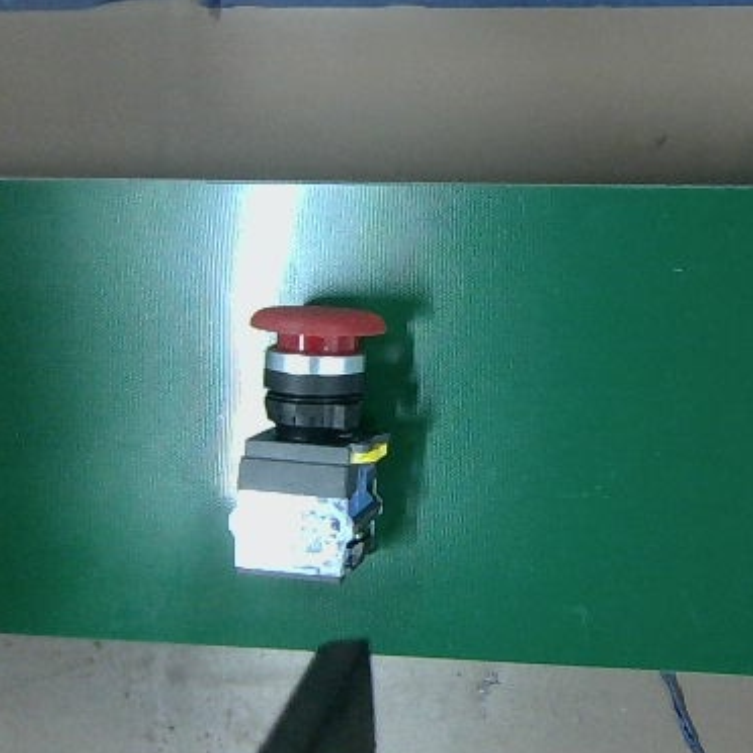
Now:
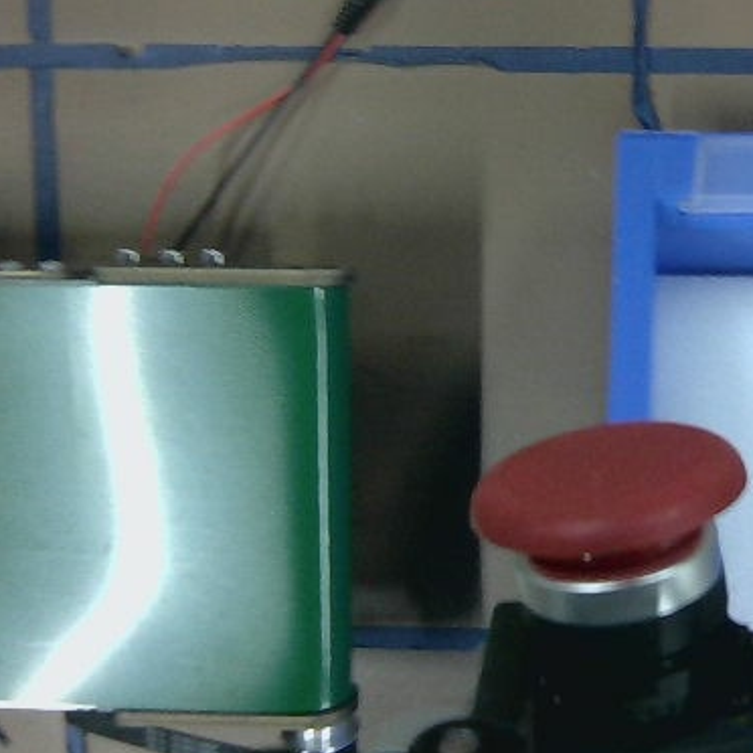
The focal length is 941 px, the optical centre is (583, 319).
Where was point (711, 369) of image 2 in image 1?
out of view
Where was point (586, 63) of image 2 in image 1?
out of view
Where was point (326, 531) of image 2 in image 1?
out of view
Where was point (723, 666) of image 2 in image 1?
moved
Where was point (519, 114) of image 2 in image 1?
out of view
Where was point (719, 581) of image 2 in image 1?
moved
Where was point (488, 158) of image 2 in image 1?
out of view
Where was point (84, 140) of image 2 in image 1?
out of view
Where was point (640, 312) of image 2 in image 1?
out of view
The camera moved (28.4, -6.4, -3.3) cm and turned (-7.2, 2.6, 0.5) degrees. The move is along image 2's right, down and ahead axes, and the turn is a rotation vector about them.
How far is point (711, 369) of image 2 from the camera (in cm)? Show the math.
Same point in image 1: out of view, so can't triangulate
Depth by eye ≈ 34.3 cm
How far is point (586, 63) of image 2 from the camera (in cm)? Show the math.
Same point in image 1: out of view, so can't triangulate
Depth by eye ≈ 36.4 cm
